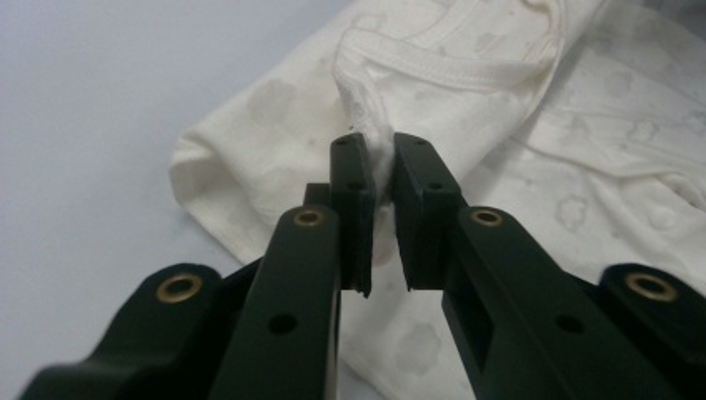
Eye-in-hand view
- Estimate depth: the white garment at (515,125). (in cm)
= 15.6
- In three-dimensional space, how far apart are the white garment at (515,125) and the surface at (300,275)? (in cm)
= 12.9
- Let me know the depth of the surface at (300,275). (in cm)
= 6.4
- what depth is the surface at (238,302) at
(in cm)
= 7.1
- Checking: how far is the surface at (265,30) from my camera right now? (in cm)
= 19.9
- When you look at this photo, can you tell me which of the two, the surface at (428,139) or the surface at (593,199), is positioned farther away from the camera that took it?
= surface at (593,199)
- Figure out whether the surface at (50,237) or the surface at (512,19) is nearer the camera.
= surface at (50,237)
